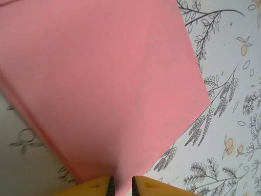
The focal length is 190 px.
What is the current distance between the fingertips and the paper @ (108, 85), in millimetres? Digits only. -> 49
